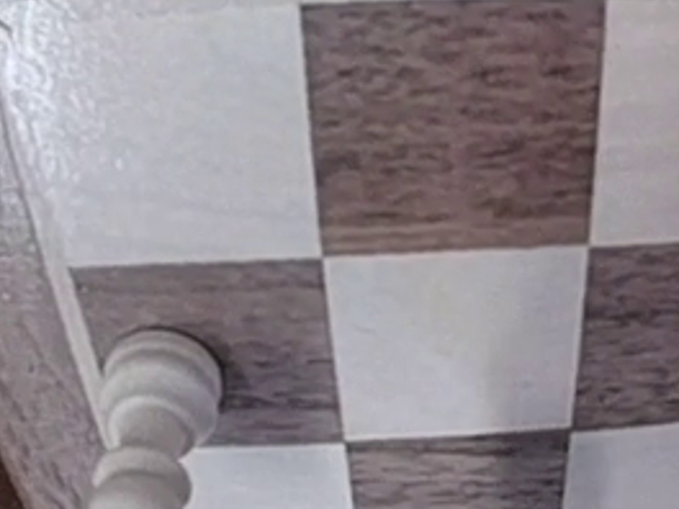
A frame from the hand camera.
the spot at pixel (307, 19) range from camera: 8.4 cm
nearest pick (the spot at pixel (459, 350), the spot at pixel (381, 44)): the spot at pixel (381, 44)
the spot at pixel (477, 332) depth from viewpoint: 10.4 cm
